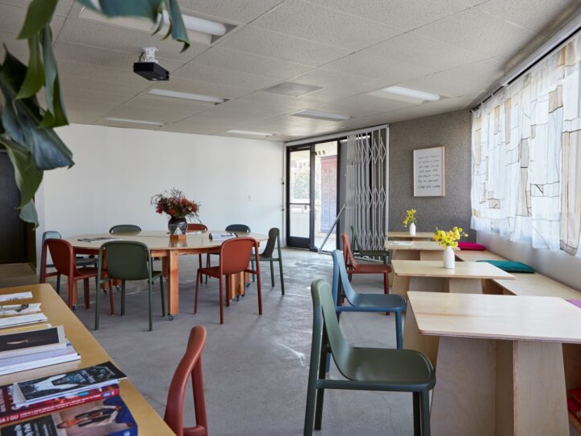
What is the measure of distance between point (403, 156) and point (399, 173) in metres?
0.30

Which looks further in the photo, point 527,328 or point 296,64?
point 296,64

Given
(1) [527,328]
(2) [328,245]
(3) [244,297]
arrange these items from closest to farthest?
(1) [527,328]
(3) [244,297]
(2) [328,245]

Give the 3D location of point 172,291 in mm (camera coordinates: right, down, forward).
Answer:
(-1152, 711, 4170)

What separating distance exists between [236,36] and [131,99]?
8.99 ft

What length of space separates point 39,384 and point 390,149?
6.98 meters

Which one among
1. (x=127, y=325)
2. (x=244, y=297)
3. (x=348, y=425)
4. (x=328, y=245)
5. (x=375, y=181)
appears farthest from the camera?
(x=328, y=245)

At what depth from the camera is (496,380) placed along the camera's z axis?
2.00 meters

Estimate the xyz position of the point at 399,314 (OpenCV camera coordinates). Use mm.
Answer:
(724, 644, 2894)

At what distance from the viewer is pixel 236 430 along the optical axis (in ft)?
7.23

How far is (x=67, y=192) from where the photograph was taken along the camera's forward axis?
23.9 feet

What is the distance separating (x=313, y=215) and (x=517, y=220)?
5494mm

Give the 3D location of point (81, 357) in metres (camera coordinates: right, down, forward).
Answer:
(-0.62, 0.41, 1.26)

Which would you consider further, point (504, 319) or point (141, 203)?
point (141, 203)

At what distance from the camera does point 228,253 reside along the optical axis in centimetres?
406

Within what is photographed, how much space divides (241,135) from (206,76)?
4289 mm

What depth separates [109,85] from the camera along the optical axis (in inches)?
193

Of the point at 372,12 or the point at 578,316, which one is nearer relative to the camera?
the point at 578,316

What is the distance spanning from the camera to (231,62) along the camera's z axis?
4129 millimetres

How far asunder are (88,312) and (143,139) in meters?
4.50

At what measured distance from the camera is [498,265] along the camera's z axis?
398 centimetres

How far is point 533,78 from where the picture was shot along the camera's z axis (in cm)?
384

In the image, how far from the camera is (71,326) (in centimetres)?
155
